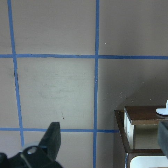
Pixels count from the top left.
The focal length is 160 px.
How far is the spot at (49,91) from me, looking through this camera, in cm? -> 51 centimetres.
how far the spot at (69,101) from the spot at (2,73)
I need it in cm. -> 22 centimetres.
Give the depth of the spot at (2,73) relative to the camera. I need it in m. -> 0.51 metres.
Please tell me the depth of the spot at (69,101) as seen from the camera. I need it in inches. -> 20 inches.
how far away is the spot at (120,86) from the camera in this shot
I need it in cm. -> 49 centimetres.
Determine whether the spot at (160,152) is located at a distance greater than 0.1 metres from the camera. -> Yes.
